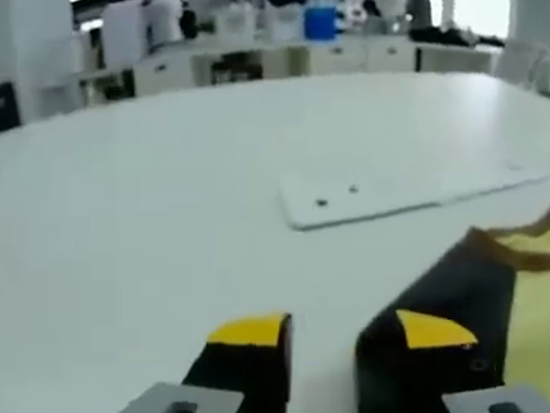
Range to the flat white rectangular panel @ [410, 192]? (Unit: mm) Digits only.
271
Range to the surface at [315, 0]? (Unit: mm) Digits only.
5207
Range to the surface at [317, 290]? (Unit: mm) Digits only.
192
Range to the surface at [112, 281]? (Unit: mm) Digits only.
210
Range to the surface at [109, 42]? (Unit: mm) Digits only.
1722
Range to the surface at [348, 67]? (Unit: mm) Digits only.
1971
